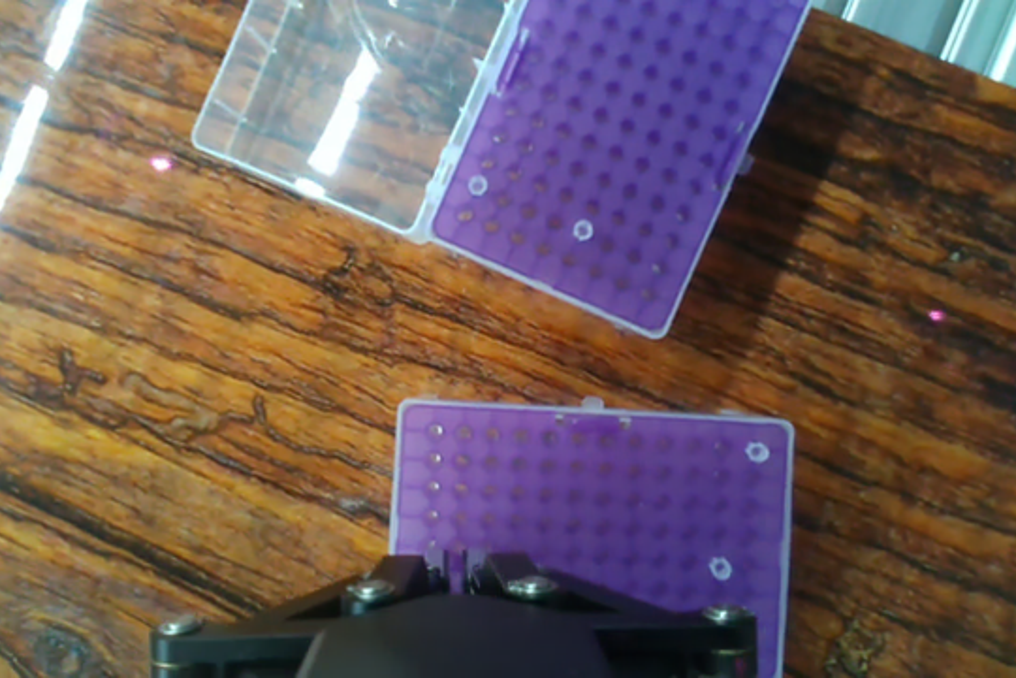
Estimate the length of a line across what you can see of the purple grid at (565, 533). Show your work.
Real span ≈ 12.4 cm
Edges: (392, 522), (788, 548)
Apparent span = √((788 - 392)² + (548 - 522)²) = 397 px
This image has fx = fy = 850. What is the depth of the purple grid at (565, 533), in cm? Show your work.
Depth = focal length · real span / apparent span = 850 · 12.4 / 397 = 26.5 cm
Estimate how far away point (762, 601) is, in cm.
26.8
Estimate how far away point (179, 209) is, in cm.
31.0
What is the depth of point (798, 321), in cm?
30.6
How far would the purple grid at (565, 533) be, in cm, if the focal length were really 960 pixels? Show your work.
Depth = focal length · real span / apparent span = 960 · 12.4 / 397 = 30.0 cm
